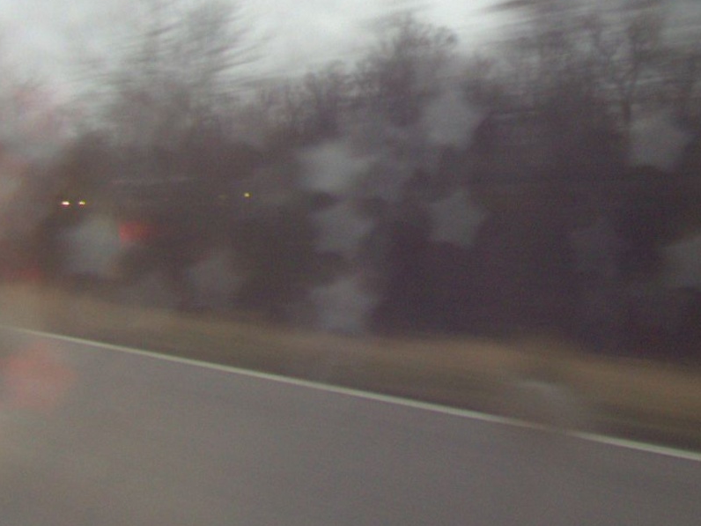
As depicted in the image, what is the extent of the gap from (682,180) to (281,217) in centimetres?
650

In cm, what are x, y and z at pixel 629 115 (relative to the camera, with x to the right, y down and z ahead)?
(334, -171, 1029)

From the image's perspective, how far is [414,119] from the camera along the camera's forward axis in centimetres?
1276

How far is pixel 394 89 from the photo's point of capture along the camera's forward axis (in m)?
12.3

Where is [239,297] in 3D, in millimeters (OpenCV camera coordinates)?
(-1803, 536, 14681)

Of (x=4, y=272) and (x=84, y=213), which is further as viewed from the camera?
(x=84, y=213)

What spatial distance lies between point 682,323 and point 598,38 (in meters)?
3.71

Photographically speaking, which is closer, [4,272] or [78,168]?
[4,272]

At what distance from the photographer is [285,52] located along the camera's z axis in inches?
553

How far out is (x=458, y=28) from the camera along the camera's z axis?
571 inches

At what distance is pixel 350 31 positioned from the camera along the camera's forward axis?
44.2ft

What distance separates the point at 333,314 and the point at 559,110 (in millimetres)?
4420

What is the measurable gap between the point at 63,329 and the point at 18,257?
8.28 ft

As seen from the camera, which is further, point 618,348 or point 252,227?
point 252,227

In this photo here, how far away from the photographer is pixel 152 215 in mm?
17043

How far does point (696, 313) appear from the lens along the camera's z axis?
9.71 meters

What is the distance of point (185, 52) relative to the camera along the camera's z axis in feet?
75.1

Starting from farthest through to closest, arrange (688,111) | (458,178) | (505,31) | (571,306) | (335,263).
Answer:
(505,31) > (335,263) > (571,306) > (458,178) > (688,111)

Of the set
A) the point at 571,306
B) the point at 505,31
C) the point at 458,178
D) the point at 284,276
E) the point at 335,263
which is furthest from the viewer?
the point at 284,276

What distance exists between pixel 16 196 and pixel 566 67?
569 inches

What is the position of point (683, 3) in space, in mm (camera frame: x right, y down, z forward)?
(4123, -3104, 10479)

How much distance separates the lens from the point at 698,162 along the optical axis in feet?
31.1

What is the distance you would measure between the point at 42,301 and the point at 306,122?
19.7 ft
